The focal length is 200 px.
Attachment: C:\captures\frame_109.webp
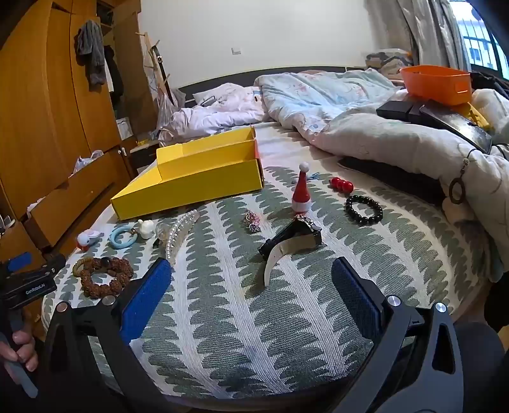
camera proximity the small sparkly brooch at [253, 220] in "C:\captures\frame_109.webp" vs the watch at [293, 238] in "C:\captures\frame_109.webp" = watch
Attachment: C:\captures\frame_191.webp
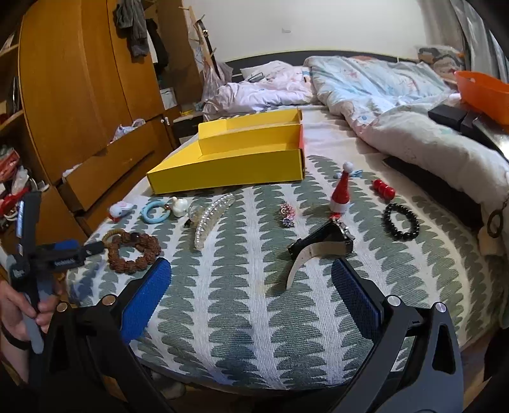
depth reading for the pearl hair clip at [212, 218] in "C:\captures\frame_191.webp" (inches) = 11.6
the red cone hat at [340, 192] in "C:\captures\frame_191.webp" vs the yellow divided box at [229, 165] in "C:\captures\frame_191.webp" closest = red cone hat
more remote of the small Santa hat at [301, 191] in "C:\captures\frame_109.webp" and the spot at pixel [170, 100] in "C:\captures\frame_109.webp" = spot at pixel [170, 100] in "C:\captures\frame_109.webp"
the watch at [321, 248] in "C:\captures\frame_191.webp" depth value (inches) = 8.3
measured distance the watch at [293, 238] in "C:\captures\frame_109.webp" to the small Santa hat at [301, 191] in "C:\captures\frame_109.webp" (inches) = 3.0
